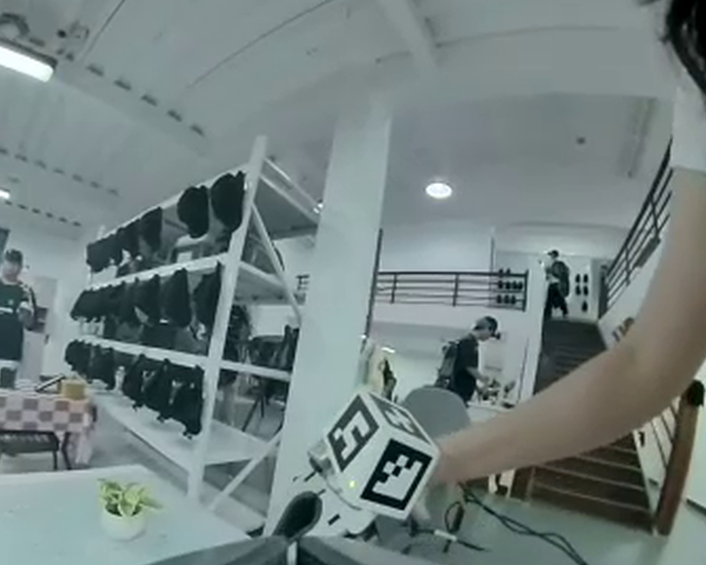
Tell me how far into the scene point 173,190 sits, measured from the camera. 3.47 m
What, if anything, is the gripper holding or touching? The gripper does not appear to be holding any object.
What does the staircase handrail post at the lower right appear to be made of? Brown wood, apparently.
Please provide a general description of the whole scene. The photograph shows a bright indoor workspace with white walls, a white pillar and a tall rack holding rows of dark items. A bare arm extends from the right towards a white device bearing black-and-white square markers, and a small potted plant stands on a pale table at the lower left. Several people are visible in the background, including one near the top of a staircase.
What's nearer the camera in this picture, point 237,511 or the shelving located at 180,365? the shelving located at 180,365
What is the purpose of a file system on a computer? A file system organises how data is stored, named and retrieved on a storage device.
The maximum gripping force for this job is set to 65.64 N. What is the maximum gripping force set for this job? 65.64 N
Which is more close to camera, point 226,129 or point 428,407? point 428,407
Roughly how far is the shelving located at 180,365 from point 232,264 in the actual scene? 0.48 m
